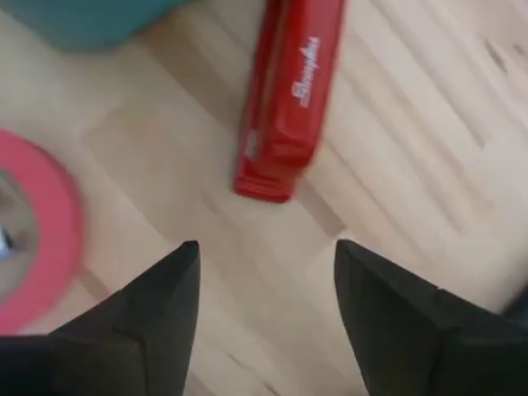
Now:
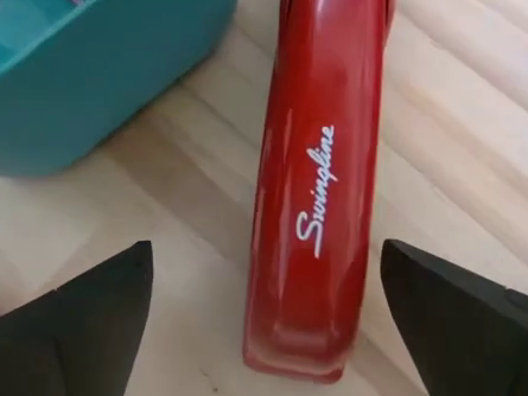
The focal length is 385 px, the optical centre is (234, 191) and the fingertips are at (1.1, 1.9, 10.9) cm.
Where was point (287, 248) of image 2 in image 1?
[286, 100]
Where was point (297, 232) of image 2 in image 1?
[292, 92]
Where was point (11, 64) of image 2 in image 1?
out of view
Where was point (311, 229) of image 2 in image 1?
[300, 91]
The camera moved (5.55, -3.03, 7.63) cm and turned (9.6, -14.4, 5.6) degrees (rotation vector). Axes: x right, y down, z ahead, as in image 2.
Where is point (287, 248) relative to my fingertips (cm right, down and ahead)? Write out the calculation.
Match in image 1: (286, 100)
Lens distortion: small
With the camera's turn undone = (286, 100) rotated by (-9.6, 14.4, -5.6) degrees = (381, 153)
Parallax in y = 153 - 248 = -95 px
Pixels from centre = 153 - 191 = -38 px
Depth = (focal length * move down - pixels from centre * move ahead) / parallax = (385 * (-3.03) - (-38) * 7.63) / (-95) = (-1166.55 - (-289.94)) / (-95) = -876.61 / (-95) = 9.2 cm
Right of the camera = (x - centre x) * depth / focal length = (287 - 234) * 9.2 / 385 = 1.3 cm
Down from the camera = (y - centre y) * depth / focal length = (248 - 191) * 9.2 / 385 = 1.4 cm
From the fingertips = (right, down, depth) - fingertips = (1.3, 1.4, 9.2) - (1.1, 1.9, 10.9) = (0.2, -0.5, -1.7) cm
Would closing now pinch that exact spot? maybe
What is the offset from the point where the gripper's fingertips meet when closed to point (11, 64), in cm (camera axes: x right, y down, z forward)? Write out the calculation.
Match in image 1: out of view, so can't triangulate
Estimated depth ~ 10.1 cm
Right of the camera = (x - centre x) * depth / focal length = (11 - 234) * 10.1 / 385 = -5.9 cm
Down from the camera = (y - centre y) * depth / focal length = (64 - 191) * 10.1 / 385 = -3.3 cm
From the fingertips = (right, down, depth) - fingertips = (-5.9, -3.3, 10.1) - (1.1, 1.9, 10.9) = (-7.0, -5.2, -0.8) cm
Would closing now pinch that exact spot? no
